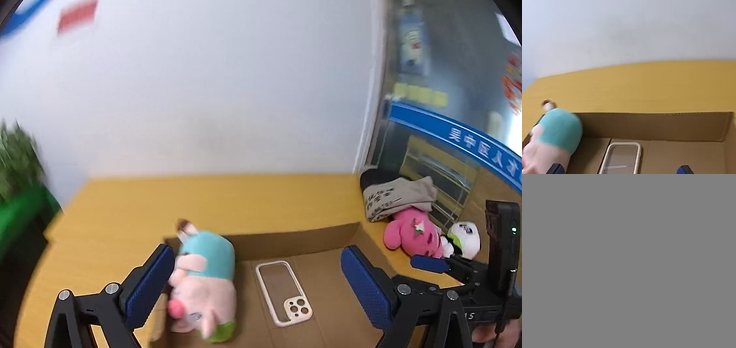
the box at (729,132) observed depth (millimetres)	299
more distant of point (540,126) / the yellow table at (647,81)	yellow table at (647,81)
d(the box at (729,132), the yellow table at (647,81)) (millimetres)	378
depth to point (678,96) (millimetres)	516
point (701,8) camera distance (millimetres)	625
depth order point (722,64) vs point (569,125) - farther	point (722,64)
